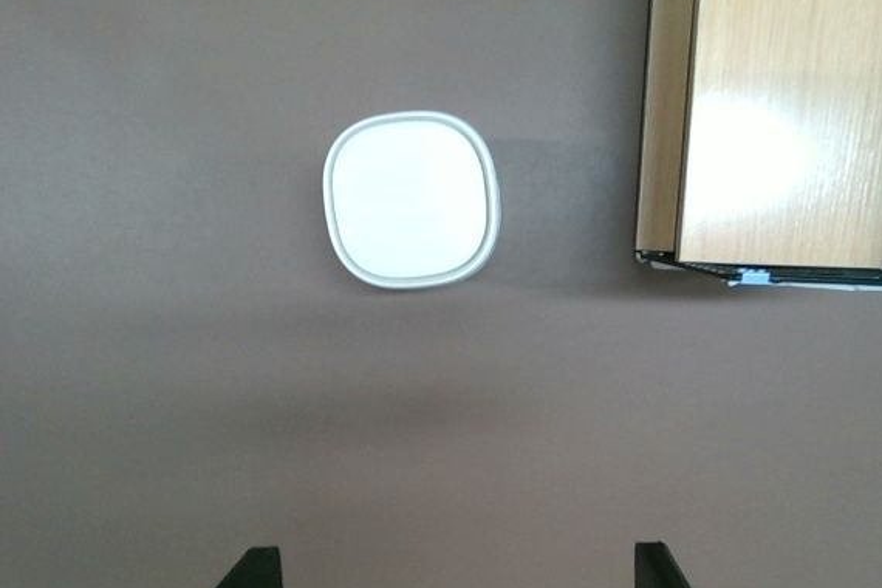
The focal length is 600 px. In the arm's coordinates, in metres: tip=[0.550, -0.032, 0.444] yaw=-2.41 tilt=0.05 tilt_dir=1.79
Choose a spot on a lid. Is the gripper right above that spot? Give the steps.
Lid: pixel (410, 189)
Where the gripper would land: (505, 309)
Offset right in the picture ≈ -0.065 m
Offset up in the picture ≈ 0.110 m
Picture right, in the arm's axes = (cos(yaw), sin(yaw)) = (cos(-2.41), sin(-2.41)) = (-0.744, -0.668)
Picture up, in the arm's axes = (-sin(yaw), cos(yaw)) = (0.668, -0.744)
Move = offset right × picture right + offset up × picture up = -0.065 × (-0.744, -0.668) + 0.110 × (0.668, -0.744) = (0.122, -0.038) m
Target = tip + move = (0.550, -0.032) + (0.122, -0.038) = (0.672, -0.070) m
Length of the move = √(0.122² + (-0.038)²) = 0.128 m
Lined up (within 0.02 m)? 0.128 ≥ 0.02, so no
